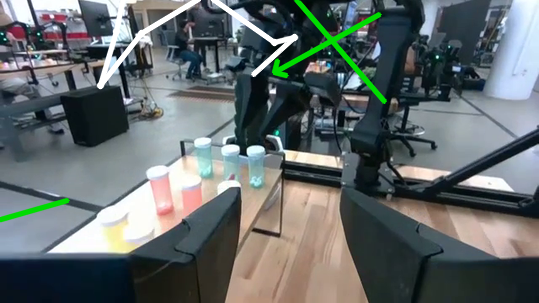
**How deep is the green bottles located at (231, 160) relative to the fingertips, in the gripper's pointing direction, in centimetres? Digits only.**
28.4

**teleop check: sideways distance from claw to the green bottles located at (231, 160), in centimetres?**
left by 7.1

